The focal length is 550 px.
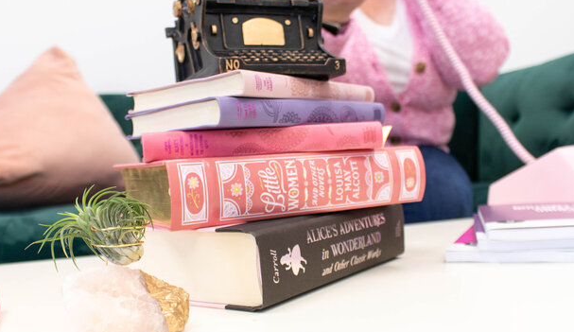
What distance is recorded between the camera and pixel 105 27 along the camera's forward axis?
2111mm

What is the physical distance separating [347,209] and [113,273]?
272mm

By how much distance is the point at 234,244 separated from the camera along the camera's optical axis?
47 centimetres

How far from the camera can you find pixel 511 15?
2.32 m

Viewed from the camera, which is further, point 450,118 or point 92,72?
point 92,72

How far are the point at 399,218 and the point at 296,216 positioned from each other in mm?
177

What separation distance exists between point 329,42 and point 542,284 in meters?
0.73

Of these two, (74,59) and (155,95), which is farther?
(74,59)

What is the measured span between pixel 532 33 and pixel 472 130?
1.67ft

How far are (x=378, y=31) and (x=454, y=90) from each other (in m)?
0.25

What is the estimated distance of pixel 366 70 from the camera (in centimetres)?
122

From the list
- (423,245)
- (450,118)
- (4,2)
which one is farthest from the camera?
(4,2)

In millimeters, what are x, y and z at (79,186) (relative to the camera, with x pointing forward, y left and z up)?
(1637, 615, -62)

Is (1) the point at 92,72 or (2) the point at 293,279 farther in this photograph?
(1) the point at 92,72

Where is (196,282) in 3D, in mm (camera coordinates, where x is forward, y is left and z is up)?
(503, 83, -106)

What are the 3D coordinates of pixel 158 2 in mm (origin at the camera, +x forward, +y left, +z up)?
(2127, 497, 632)

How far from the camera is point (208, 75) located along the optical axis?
57cm

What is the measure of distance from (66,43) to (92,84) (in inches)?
7.0

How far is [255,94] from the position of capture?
0.53 m

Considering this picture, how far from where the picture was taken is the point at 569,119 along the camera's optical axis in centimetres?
167

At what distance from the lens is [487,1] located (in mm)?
2330

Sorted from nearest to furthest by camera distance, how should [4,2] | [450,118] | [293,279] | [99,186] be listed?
[293,279], [450,118], [99,186], [4,2]

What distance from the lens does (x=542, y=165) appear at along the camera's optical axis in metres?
1.02
